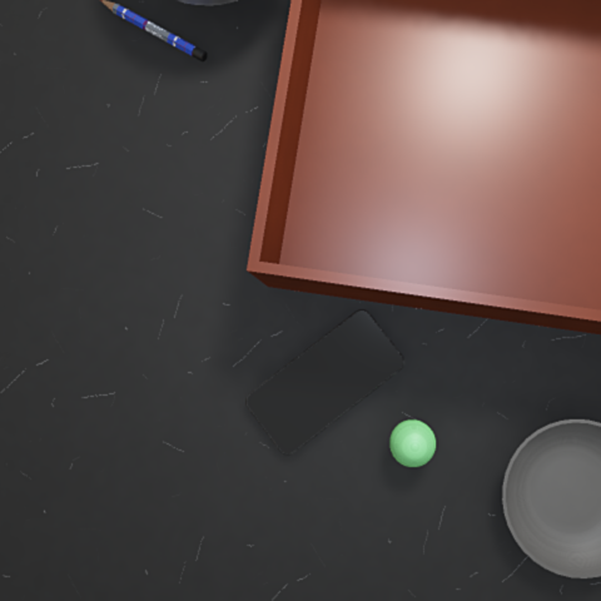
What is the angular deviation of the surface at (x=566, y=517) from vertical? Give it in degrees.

about 90°

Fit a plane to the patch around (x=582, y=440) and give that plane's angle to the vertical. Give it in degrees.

about 57°

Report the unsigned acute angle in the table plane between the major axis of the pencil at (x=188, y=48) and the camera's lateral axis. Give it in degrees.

about 30°

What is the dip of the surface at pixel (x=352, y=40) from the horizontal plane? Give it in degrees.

about 0°

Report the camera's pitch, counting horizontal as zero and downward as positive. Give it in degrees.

about 82°

